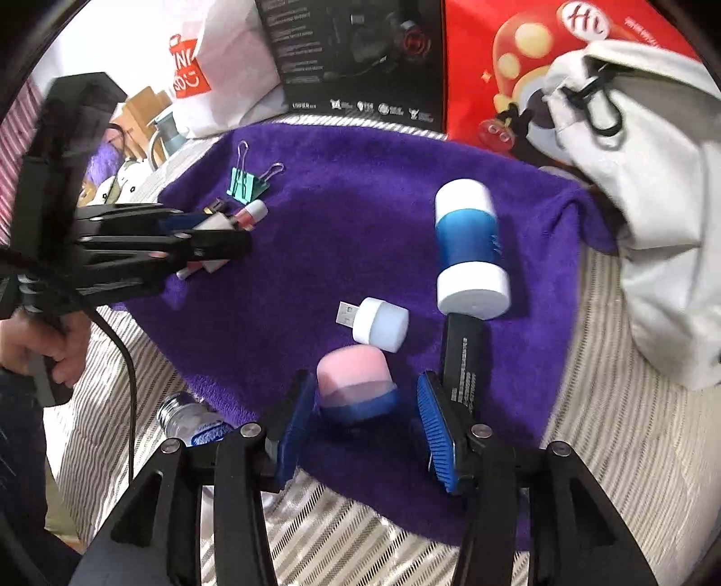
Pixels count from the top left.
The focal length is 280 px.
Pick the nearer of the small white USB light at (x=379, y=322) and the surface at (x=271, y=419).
surface at (x=271, y=419)
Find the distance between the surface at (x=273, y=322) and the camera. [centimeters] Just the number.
15.9
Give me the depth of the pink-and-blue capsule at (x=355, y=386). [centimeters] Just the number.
11.7
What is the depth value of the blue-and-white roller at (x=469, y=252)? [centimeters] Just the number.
12.2
